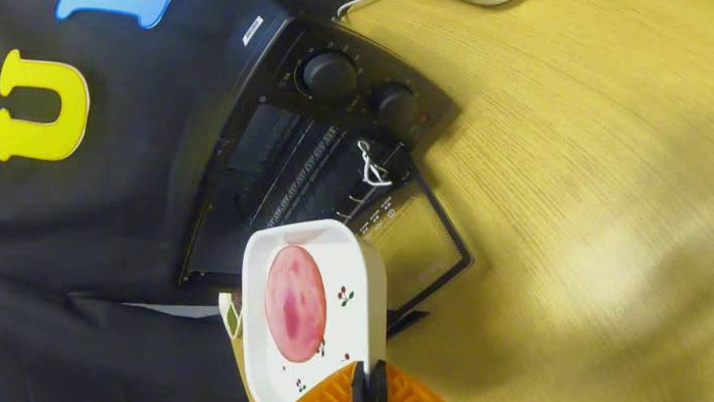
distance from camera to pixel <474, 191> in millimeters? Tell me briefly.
From the viewpoint of this photo, pixel <474, 191> is 262 millimetres away.
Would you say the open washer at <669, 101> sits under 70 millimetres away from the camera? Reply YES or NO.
I'd need a view that shows the open washer, and this one doesn't.
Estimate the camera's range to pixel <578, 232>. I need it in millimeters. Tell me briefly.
Pixel <578, 232> has a depth from the camera of 185 millimetres.
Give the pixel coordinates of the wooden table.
<635, 163>
